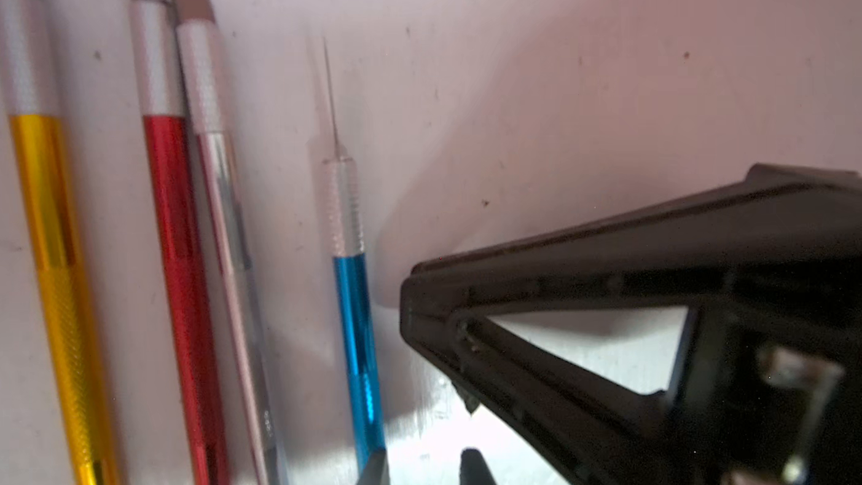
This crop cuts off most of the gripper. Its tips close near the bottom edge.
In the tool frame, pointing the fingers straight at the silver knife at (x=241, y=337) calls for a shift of 1.6 inches left and 1.1 inches up.
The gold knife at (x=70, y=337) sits 3.1 inches from the gripper's fingertips.
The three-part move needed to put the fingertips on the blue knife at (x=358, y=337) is 0.6 inches left, 1.0 inches up and 0.6 inches forward.
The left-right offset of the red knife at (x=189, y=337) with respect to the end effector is 2.0 inches left.
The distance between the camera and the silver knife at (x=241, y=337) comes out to 3.7 inches.
